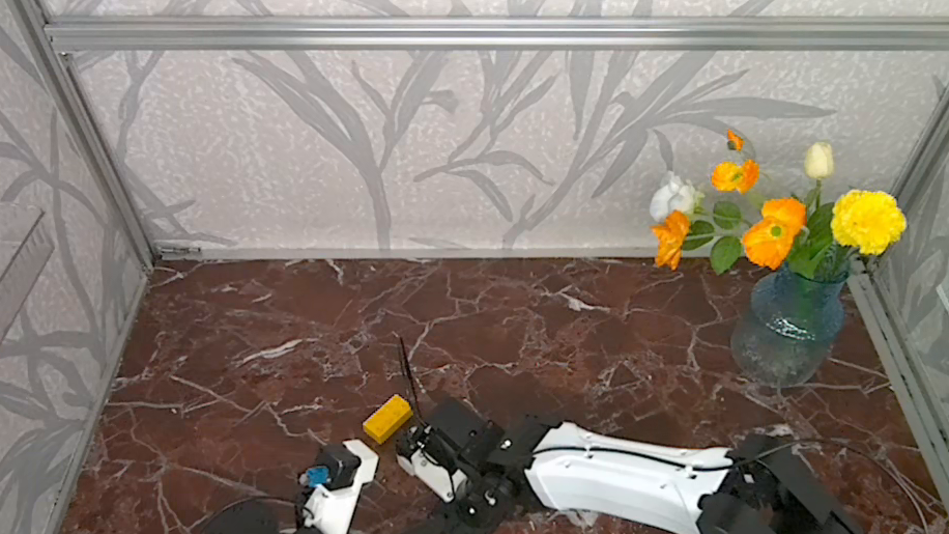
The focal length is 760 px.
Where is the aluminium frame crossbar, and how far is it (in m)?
(900, 34), 0.957 m
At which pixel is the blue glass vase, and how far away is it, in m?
(792, 326), 0.993 m
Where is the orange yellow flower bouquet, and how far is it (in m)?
(815, 234), 0.882 m
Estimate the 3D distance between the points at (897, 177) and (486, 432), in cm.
81.8
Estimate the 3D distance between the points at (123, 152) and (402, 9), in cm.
47.3
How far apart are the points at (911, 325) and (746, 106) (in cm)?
44.3
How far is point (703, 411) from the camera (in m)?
1.047
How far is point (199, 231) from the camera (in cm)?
123.7
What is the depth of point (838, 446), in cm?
101.7
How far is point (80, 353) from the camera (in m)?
1.087
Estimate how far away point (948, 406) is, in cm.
109.9
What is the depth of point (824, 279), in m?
0.963
